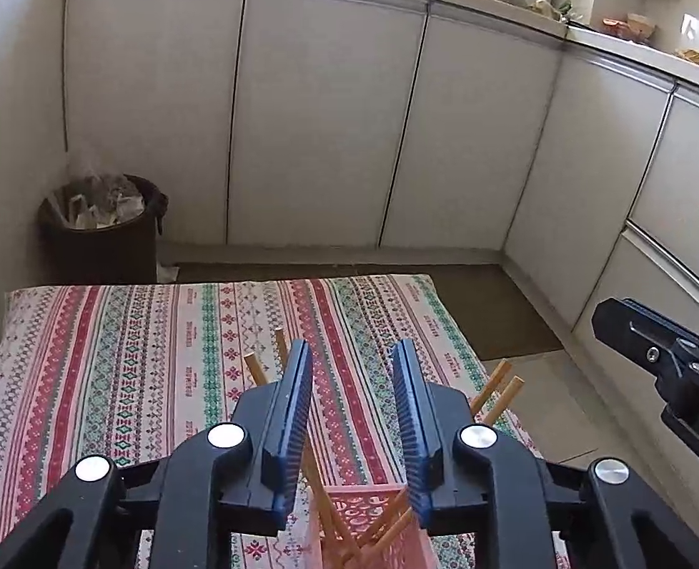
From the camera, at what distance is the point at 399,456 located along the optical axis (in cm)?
42.5

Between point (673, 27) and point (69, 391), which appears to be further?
point (673, 27)

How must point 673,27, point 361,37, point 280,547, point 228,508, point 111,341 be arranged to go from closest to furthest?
point 228,508, point 280,547, point 111,341, point 361,37, point 673,27

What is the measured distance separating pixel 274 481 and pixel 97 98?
39.02 inches

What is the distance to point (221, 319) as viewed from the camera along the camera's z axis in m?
0.534

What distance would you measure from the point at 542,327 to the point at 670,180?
0.570 m

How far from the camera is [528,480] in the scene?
0.225 ft

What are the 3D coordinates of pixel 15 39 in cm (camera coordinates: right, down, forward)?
(-56.8, -39.3, 49.1)

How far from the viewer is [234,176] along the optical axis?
0.980m

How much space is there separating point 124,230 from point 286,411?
75.9 centimetres

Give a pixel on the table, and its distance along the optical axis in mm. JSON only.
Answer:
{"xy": [106, 350], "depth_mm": 449}

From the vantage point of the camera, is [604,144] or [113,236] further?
[604,144]

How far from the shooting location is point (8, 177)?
1.877ft

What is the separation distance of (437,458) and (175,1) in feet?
3.104

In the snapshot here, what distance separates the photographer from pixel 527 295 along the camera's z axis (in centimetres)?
122.5

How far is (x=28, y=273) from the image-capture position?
0.681 metres

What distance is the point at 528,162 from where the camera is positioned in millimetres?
1130

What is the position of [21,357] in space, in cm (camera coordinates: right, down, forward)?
(-37.7, 9.3, 40.0)
